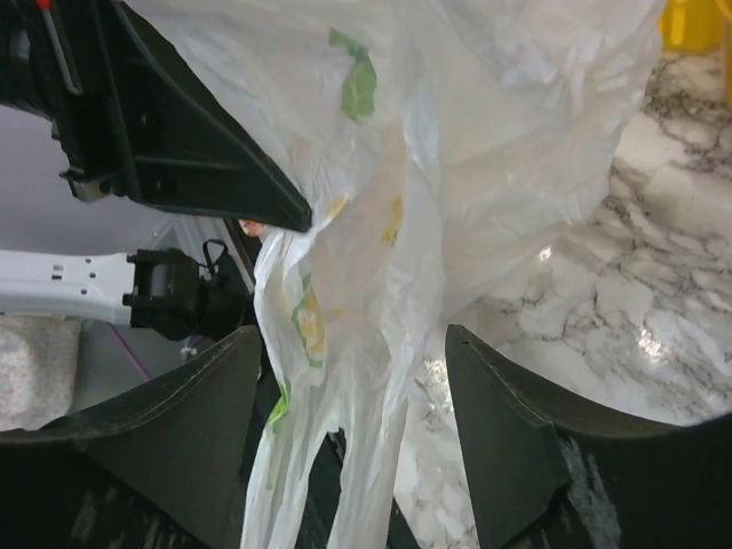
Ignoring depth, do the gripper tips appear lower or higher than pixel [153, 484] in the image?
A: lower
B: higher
B
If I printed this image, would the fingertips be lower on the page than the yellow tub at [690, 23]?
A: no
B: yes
B
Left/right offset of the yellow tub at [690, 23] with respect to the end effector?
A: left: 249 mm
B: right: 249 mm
B
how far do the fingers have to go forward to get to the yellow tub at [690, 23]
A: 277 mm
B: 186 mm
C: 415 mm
A
